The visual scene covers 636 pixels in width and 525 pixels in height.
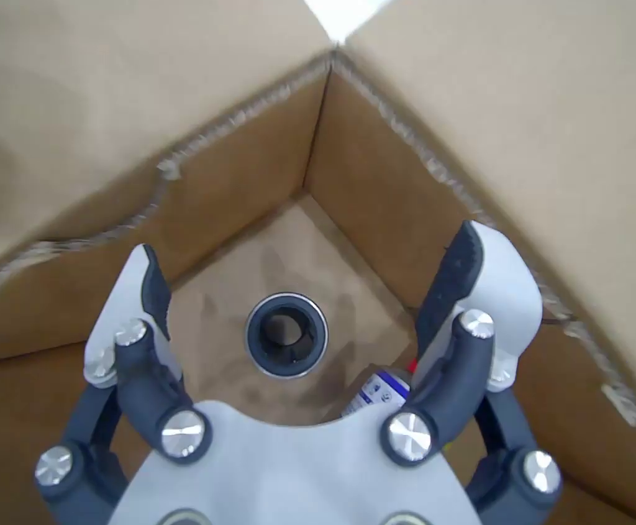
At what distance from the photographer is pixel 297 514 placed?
0.175 ft

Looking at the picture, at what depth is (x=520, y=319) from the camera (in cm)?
8.0

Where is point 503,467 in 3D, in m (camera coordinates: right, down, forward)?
(0.043, 0.048, 0.071)

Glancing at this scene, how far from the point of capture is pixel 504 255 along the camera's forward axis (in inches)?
3.33

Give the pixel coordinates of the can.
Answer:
[384, 390]

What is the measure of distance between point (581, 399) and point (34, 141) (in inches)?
9.77

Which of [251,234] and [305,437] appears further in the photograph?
[251,234]

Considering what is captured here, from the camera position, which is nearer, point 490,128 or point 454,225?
point 490,128

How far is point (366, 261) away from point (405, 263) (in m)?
0.066

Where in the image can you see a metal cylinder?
(287, 335)

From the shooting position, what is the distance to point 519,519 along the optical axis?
0.062 metres

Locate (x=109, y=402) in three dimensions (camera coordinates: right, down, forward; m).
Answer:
(-0.055, 0.037, 0.077)

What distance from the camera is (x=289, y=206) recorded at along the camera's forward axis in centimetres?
26.4

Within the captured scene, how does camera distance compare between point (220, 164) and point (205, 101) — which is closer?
point (205, 101)

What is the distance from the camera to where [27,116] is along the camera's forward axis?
0.090m

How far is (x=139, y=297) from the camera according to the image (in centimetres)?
9.1

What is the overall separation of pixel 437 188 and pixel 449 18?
68 millimetres

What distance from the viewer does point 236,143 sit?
0.413 ft

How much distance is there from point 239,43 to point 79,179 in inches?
3.08
